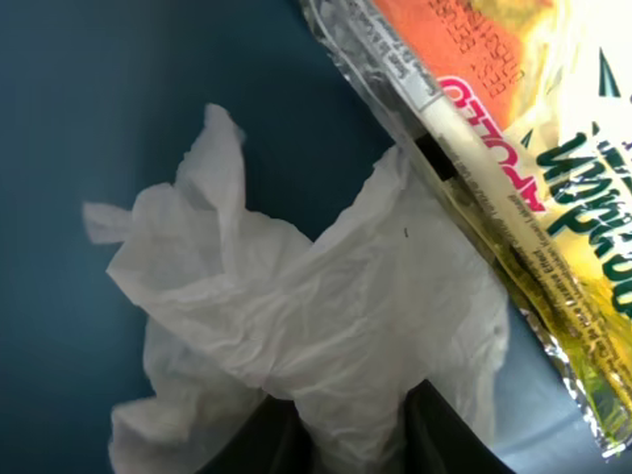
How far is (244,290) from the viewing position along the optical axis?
85 mm

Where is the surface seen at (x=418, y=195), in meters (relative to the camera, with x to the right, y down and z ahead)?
(0.021, -0.008, 0.086)

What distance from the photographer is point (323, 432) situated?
3.07 inches

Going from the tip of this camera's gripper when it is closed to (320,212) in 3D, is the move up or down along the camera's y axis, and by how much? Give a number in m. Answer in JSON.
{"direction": "up", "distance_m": 0.039}

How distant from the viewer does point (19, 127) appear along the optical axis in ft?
0.287

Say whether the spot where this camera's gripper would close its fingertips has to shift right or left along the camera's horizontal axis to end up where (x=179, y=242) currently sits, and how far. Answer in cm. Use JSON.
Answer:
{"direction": "left", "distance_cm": 3.4}

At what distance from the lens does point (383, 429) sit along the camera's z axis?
0.257 feet

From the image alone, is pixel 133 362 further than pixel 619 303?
Yes

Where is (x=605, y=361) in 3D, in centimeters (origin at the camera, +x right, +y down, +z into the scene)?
(5.7, 2.5, 8.0)

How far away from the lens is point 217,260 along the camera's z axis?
8.7cm

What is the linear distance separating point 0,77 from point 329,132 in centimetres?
6.3

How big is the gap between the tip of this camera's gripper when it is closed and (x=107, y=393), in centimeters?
5.4

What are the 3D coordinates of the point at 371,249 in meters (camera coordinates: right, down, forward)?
(0.011, 0.002, 0.085)

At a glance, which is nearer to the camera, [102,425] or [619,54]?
[619,54]

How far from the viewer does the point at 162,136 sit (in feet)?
0.308

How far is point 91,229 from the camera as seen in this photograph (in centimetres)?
9.5

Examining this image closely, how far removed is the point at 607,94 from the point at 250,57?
7.0cm

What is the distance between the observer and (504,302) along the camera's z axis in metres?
0.091

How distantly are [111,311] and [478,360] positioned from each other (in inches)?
3.21

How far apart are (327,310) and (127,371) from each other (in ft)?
0.168

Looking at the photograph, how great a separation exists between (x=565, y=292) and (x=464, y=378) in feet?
0.089

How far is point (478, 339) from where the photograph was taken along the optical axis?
8.8 centimetres

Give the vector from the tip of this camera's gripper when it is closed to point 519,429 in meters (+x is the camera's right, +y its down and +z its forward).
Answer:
(0.043, 0.013, 0.005)

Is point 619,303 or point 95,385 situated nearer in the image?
point 619,303
